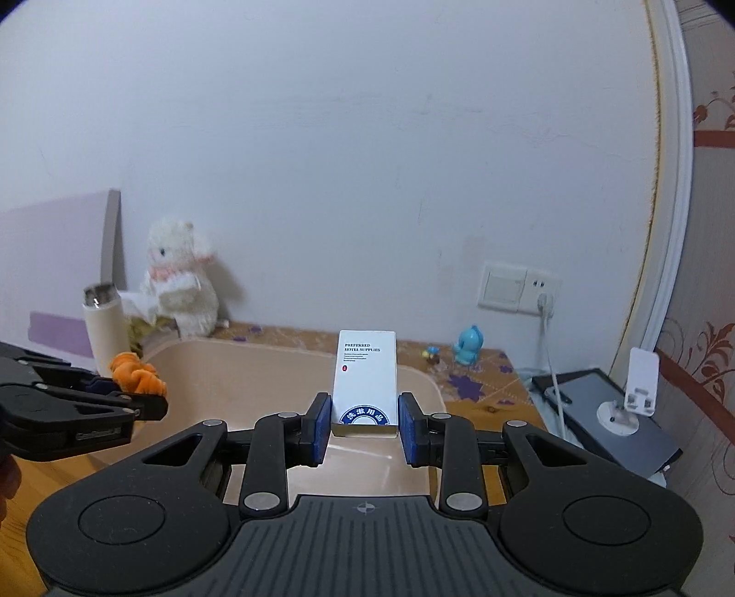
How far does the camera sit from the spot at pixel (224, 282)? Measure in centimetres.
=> about 66.9 cm
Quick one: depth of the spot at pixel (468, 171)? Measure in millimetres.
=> about 559 mm
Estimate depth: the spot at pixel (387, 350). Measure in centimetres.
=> about 15.0 cm
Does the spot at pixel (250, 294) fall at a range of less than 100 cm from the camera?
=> yes
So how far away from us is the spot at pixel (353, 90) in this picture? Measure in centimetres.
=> about 51.1 cm
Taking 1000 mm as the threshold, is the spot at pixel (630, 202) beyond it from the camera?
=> no
